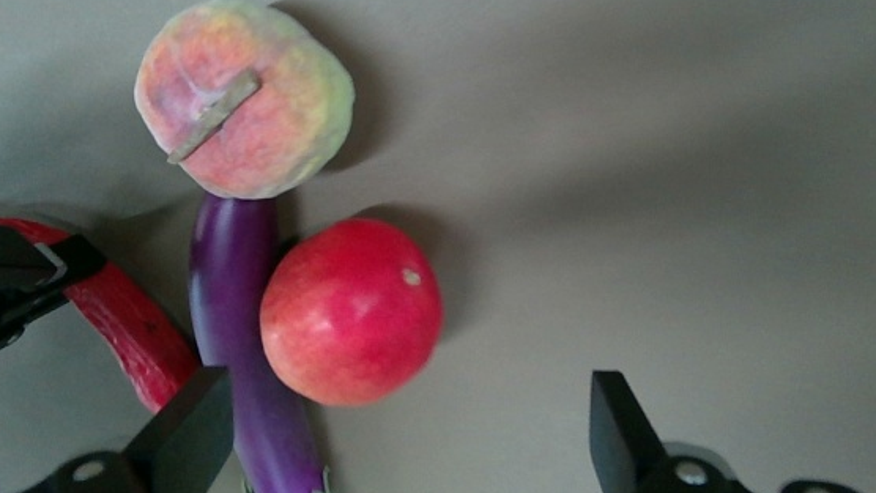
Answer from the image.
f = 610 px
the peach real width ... 74 millimetres
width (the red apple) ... 76 millimetres
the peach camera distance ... 213 millimetres
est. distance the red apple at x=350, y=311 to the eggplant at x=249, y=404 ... 98 millimetres
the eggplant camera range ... 290 millimetres
